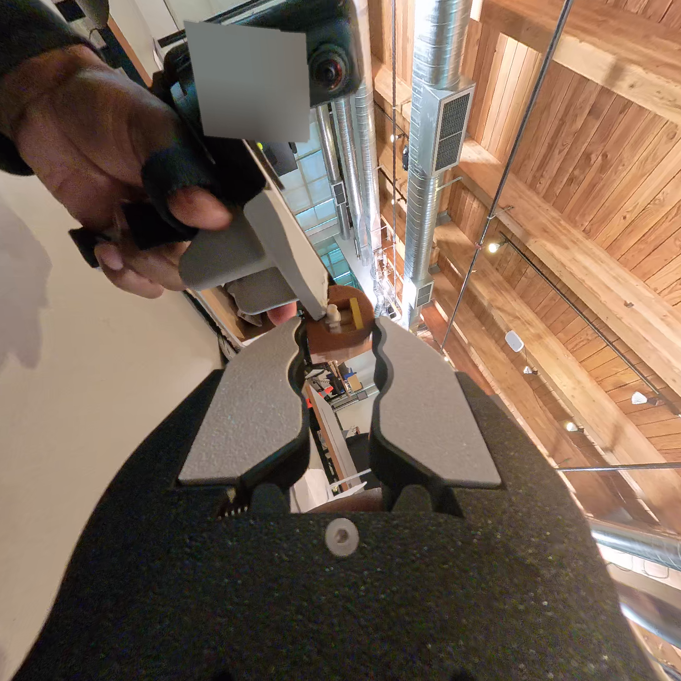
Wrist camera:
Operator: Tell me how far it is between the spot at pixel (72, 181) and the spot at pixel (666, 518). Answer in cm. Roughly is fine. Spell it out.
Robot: four hundred thirty-seven centimetres
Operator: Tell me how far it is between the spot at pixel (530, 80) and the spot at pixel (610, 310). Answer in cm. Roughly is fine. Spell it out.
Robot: two hundred four centimetres
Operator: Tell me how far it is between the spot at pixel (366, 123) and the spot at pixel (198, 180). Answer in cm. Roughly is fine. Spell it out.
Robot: five hundred sixty-one centimetres
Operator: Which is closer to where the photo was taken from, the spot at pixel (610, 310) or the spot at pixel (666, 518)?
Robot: the spot at pixel (610, 310)
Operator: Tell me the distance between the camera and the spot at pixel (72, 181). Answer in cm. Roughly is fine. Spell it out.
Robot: fifteen centimetres
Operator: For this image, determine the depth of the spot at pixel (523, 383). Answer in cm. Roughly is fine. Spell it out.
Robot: four hundred forty-seven centimetres
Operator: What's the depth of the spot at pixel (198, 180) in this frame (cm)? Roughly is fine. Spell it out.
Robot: twelve centimetres
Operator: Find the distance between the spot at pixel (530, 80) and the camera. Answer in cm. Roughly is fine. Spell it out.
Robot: two hundred forty-one centimetres
